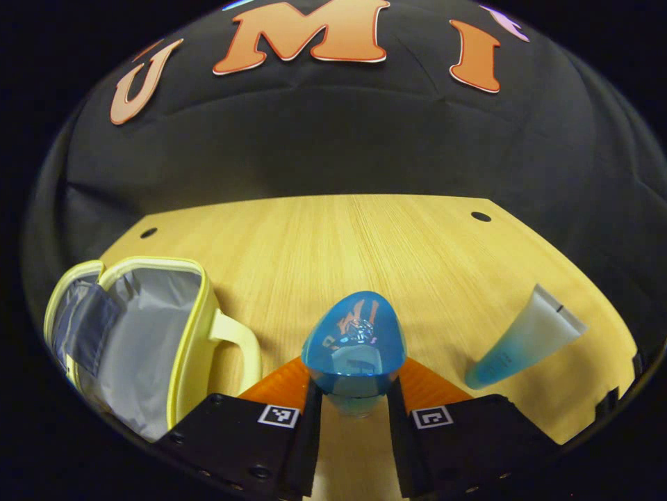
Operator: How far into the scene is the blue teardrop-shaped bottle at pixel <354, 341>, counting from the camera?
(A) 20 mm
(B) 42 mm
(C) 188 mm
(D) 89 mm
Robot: (D) 89 mm
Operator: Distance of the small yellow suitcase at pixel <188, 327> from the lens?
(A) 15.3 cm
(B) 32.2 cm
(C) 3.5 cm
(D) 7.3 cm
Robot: (A) 15.3 cm
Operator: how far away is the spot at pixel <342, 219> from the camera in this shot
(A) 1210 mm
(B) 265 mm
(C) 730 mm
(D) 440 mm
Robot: (D) 440 mm
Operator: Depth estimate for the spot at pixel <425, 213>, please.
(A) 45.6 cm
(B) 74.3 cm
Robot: (A) 45.6 cm
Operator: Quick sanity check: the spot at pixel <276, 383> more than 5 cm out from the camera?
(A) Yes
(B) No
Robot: (A) Yes
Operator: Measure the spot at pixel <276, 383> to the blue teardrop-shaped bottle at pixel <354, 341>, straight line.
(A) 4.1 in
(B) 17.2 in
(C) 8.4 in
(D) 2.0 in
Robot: (D) 2.0 in
